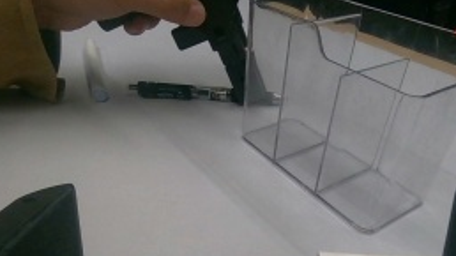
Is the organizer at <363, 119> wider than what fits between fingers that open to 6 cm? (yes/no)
yes
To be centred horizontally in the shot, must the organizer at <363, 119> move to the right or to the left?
left
